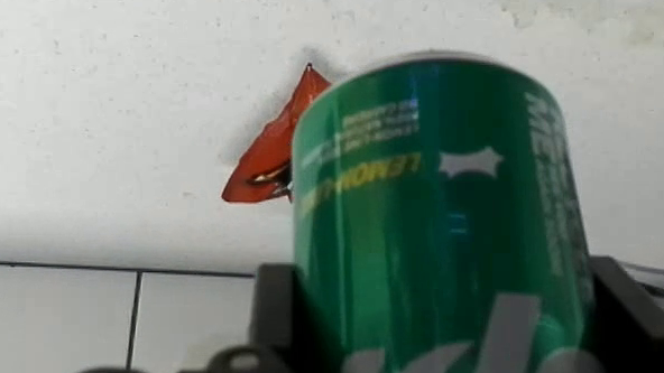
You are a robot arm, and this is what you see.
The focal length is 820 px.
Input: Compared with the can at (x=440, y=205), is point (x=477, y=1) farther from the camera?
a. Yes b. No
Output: a
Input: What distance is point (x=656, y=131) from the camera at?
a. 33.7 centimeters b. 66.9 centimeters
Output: b
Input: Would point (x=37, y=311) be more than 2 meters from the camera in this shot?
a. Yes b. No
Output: b
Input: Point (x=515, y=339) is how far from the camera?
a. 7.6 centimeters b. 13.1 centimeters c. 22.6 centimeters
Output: b
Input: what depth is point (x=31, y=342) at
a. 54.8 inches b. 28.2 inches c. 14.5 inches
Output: b
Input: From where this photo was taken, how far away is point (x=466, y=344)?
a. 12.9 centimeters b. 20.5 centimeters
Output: a
